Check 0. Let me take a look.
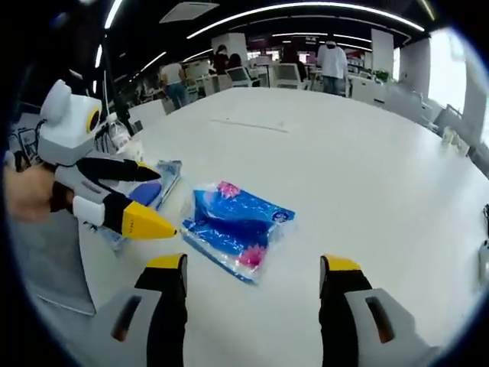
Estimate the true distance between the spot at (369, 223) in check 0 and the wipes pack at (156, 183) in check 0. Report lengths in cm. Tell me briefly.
38.0 cm

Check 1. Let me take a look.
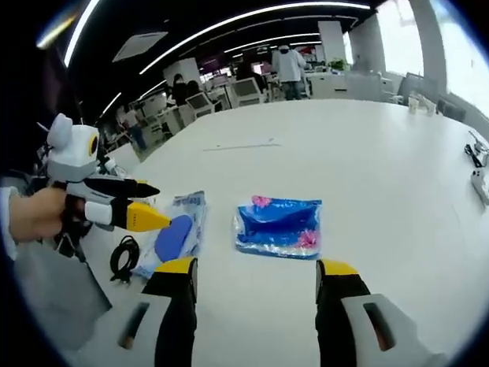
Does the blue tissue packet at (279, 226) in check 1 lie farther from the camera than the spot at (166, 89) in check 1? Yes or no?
no

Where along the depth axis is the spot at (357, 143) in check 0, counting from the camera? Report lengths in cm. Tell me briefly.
32.7 cm from the camera.

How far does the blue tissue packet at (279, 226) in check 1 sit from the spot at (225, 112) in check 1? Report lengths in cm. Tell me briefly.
Around 103.1 cm, point to point.

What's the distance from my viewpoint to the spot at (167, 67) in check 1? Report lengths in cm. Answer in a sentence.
Its depth is about 423.5 cm.

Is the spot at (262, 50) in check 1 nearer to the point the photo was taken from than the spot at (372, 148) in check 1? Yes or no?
no

